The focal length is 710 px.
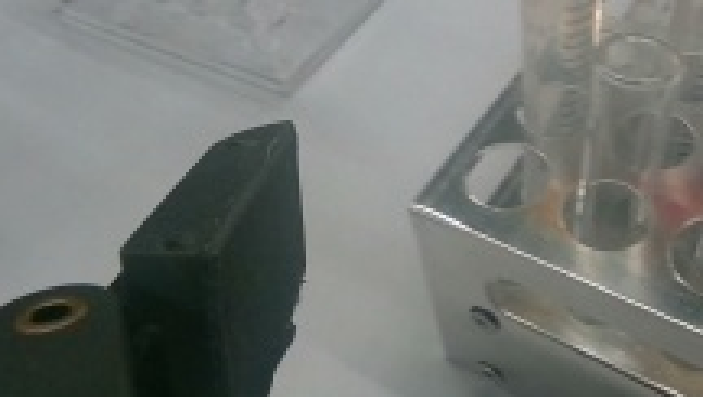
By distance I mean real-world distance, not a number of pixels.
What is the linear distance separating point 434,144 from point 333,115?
0.149ft

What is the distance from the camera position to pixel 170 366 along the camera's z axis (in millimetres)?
76

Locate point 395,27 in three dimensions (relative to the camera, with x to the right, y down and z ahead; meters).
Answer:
(0.020, -0.076, 0.314)

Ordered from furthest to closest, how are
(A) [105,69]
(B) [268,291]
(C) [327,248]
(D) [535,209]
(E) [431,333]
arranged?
(A) [105,69] → (C) [327,248] → (E) [431,333] → (D) [535,209] → (B) [268,291]

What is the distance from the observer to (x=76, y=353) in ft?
0.220

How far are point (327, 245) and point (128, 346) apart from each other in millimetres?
177

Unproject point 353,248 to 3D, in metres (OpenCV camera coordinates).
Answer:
(0.001, 0.017, 0.243)

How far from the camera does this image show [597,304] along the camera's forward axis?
0.443ft

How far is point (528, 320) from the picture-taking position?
163 mm

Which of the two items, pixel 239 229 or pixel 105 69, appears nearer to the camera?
pixel 239 229

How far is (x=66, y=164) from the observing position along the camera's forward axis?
299 mm

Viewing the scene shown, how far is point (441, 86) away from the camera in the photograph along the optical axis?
0.935 feet

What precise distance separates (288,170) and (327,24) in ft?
0.744

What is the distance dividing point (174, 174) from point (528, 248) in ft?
0.578

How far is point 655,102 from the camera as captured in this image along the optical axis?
0.156 m

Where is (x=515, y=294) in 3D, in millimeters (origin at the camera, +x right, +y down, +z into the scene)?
(38, 22, 159)

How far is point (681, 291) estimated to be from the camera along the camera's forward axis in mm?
127

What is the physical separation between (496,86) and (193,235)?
22.2 cm

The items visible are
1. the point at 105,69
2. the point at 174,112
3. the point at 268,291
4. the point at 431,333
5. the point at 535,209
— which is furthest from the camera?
the point at 105,69

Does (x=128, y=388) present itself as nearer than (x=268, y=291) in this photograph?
Yes

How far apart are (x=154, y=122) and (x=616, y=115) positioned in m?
0.205

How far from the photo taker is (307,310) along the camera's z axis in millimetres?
231

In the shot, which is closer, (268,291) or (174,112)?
(268,291)
